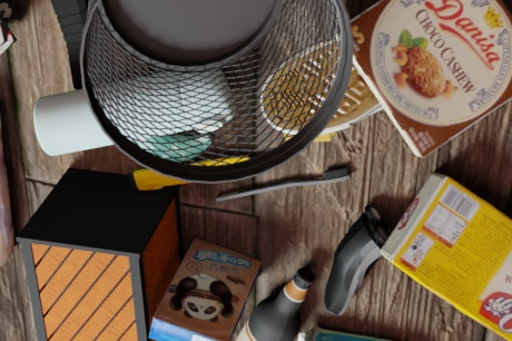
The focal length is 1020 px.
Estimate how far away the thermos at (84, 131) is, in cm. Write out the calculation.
Opposite edges: (41, 150), (222, 122)
Actual size parallel to the image plane ≈ 19.3 cm
Size in pixels = sqrt((222 - 41)^2 + (150 - 122)^2) = 183 px
Depth = focal length * actual size / size in pixels = 1020 * 19.3 / 183 = 107.6 cm
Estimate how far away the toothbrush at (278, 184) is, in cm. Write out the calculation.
Opposite edges: (216, 201), (351, 170)
Actual size parallel to the image plane ≈ 15.7 cm
Size in pixels = sqrt((351 - 216)^2 + (201 - 170)^2) = 139 px
Depth = focal length * actual size / size in pixels = 1020 * 15.7 / 139 = 115.2 cm
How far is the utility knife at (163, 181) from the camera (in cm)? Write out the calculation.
Opposite edges: (132, 177), (247, 160)
Actual size parallel to the image plane ≈ 13.2 cm
Size in pixels = sqrt((247 - 132)^2 + (177 - 160)^2) = 116 px
Depth = focal length * actual size / size in pixels = 1020 * 13.2 / 116 = 116.1 cm
